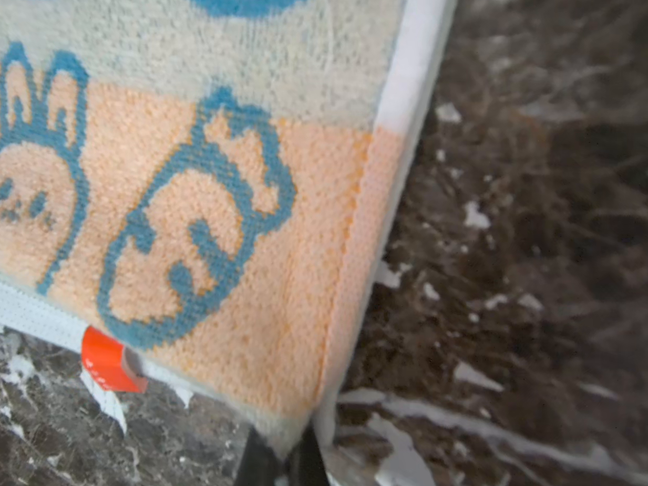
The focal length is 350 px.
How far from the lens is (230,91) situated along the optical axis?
0.076 meters

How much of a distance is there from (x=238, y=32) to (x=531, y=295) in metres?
0.081

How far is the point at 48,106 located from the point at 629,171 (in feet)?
0.432

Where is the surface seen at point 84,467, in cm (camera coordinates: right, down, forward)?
(-10.1, 8.9, 14.0)

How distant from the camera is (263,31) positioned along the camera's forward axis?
0.238 feet

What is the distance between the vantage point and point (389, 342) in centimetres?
9.1

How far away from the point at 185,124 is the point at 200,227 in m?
0.023

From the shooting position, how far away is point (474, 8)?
6.9 centimetres

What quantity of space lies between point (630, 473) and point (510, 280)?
4.5 centimetres

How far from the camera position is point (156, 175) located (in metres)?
0.083

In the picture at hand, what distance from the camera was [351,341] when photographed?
90 mm

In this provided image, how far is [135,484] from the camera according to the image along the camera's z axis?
0.436ft

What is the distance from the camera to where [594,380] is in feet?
0.268

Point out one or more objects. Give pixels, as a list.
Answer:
- small orange tag (104, 359)

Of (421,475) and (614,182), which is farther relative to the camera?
(421,475)

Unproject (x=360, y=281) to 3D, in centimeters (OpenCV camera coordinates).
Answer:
(0.8, 0.8, 8.5)
